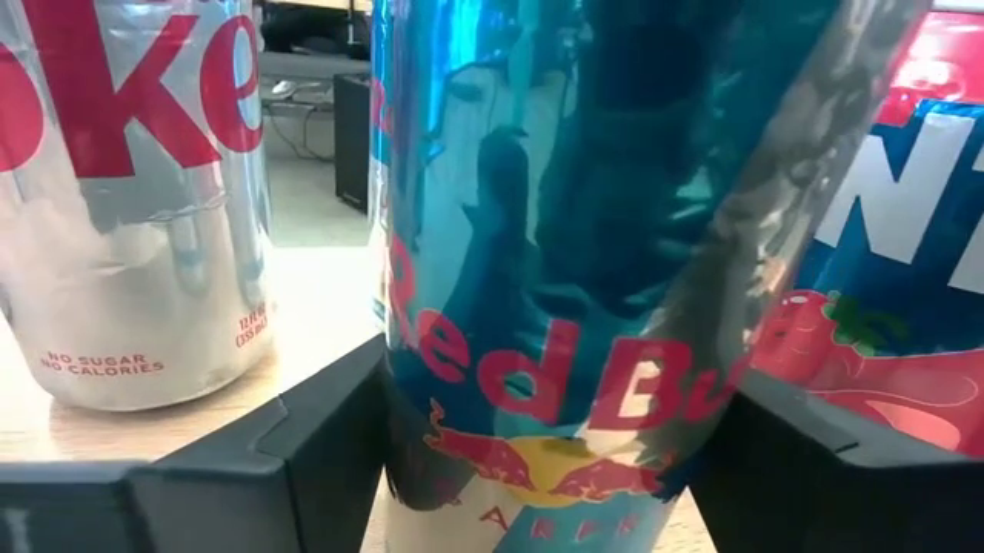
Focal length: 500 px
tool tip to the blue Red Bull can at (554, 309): 5 centimeters
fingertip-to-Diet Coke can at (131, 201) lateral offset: 8 centimeters to the left
